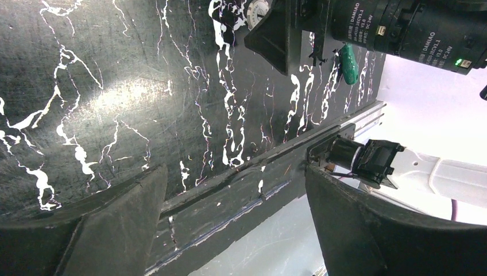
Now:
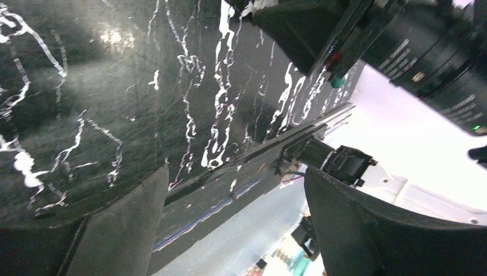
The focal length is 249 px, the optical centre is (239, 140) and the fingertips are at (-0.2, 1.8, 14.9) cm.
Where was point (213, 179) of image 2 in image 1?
[239, 179]
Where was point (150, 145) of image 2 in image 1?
[172, 143]
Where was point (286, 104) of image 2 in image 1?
[299, 104]
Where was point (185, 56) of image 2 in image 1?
[190, 67]
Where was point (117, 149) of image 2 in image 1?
[146, 145]
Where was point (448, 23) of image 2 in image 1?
out of view
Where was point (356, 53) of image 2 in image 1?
[323, 33]
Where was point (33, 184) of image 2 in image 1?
[87, 172]
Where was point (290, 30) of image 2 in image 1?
[266, 41]
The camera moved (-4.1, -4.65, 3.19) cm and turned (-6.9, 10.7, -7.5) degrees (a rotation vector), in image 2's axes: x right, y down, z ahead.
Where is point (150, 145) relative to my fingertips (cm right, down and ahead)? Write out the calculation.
Same point in image 1: (172, 143)
Lens distortion: small
Corrected for the turn = (172, 143) rotated by (6.9, -10.7, 7.5) degrees = (120, 99)
Parallax in y = 99 - 145 = -46 px
Pixels from centre = 99 - 140 = -41 px
Depth = (focal length * move down - pixels from centre * move ahead) / parallax = (249 * (-4.65) - (-41) * 3.19) / (-46) = (-1157.85 - (-130.79)) / (-46) = -1027.06 / (-46) = 22.3 cm
Right of the camera = (x - centre x) * depth / focal length = (150 - 239) * 22.3 / 249 = -8.0 cm
Down from the camera = (y - centre y) * depth / focal length = (145 - 140) * 22.3 / 249 = 0.4 cm
From the fingertips = (right, down, depth) - fingertips = (-8.0, 0.4, 22.3) - (-0.2, 1.8, 14.9) = (-7.8, -1.4, 7.4) cm
Between the fingers? no
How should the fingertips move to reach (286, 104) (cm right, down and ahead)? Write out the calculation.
Same point in image 1: (299, 104)
Lens distortion: small
Corrected for the turn = (299, 104) rotated by (6.9, -10.7, 7.5) degrees = (258, 79)
Parallax in x = 258 - 286 = -28 px
Pixels from centre = 258 - 239 = 19 px
Depth = (focal length * move right - pixels from centre * move ahead) / parallax = (249 * (-4.1) - 19 * 3.19) / (-28) = (-1020.9 - 60.61) / (-28) = -1081.51 / (-28) = 38.6 cm
Right of the camera = (x - centre x) * depth / focal length = (286 - 239) * 38.6 / 249 = 7.3 cm
Down from the camera = (y - centre y) * depth / focal length = (104 - 140) * 38.6 / 249 = -5.6 cm
From the fingertips = (right, down, depth) - fingertips = (7.3, -5.6, 38.6) - (-0.2, 1.8, 14.9) = (7.5, -7.4, 23.7) cm
Between the fingers? no
